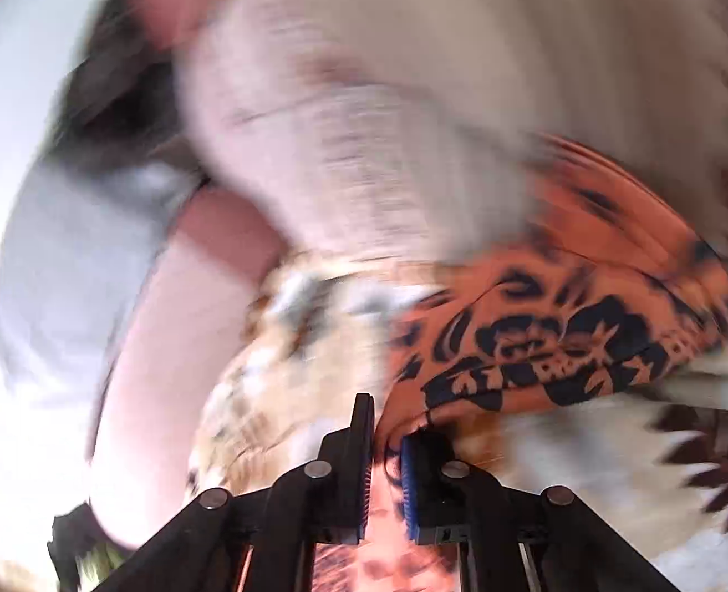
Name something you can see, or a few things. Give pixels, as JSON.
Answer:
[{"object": "orange garment", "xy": [569, 332]}]

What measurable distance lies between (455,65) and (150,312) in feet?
1.66

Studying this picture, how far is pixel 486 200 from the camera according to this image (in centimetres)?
19.2

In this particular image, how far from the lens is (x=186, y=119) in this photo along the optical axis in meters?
0.48

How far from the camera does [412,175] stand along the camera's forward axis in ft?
0.73

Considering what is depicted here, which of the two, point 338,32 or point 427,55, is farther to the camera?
point 338,32

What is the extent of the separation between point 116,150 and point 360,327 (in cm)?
56.2

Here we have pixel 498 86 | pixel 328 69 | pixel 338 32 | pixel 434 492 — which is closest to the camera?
pixel 434 492

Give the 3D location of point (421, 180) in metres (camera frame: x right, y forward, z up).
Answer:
(0.038, 0.219, 0.078)

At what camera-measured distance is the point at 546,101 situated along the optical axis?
0.12 meters

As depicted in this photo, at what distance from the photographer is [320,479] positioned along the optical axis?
0.229 ft

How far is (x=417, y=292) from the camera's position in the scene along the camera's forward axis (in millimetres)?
294

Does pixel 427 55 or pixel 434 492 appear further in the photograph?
pixel 427 55

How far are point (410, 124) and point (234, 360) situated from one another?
1.250ft

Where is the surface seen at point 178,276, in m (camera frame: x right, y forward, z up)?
(-0.273, 0.448, 0.031)

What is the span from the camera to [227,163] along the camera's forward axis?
49.1 cm

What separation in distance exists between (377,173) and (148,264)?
441mm

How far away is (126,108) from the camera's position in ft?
1.40
